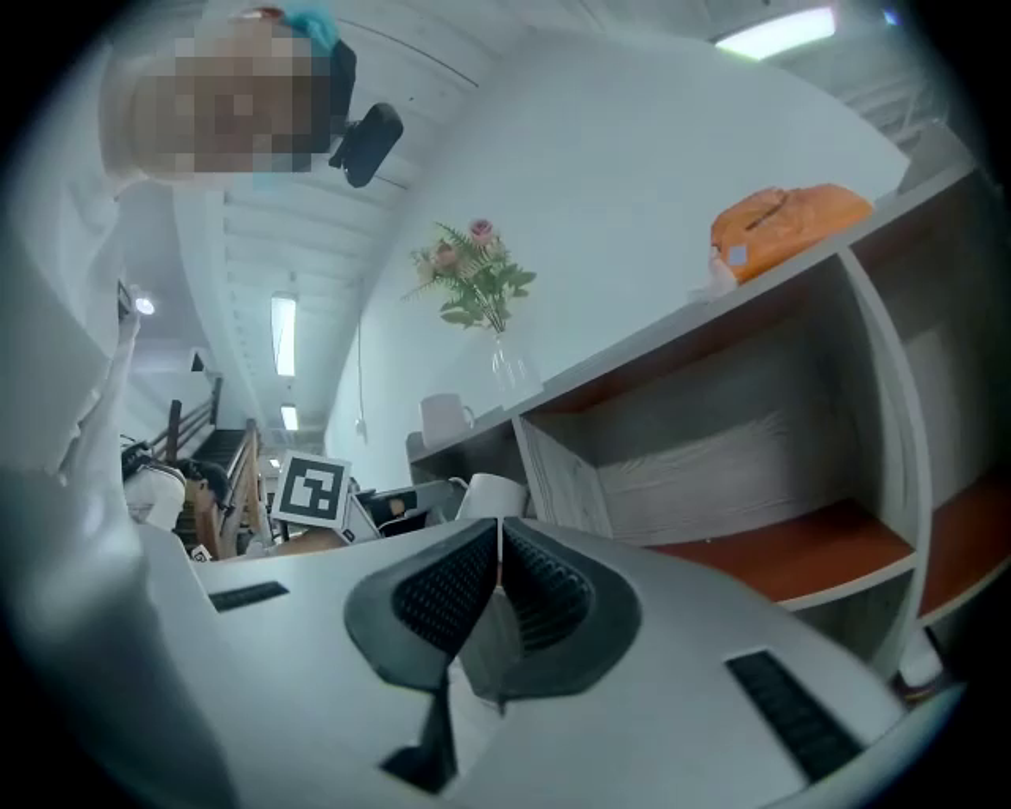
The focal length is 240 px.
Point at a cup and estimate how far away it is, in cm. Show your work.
Pixel: (447, 419)
Opposite edges: (422, 425), (466, 408)
Size in pixels = √((466 − 422)² + (425 − 408)²) = 47 px
Actual size ≈ 8.7 cm
Distance = focal length × actual size / size in pixels = 240 × 8.7 / 47 = 44.4 cm
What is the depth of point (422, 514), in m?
0.252
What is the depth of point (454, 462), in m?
0.527
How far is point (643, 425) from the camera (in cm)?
27.7
